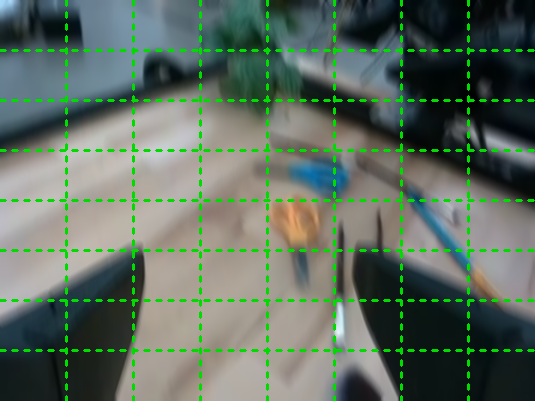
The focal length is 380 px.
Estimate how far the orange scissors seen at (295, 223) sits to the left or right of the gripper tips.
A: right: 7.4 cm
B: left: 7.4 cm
A
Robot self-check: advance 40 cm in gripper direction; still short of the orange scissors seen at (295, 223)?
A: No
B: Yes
A
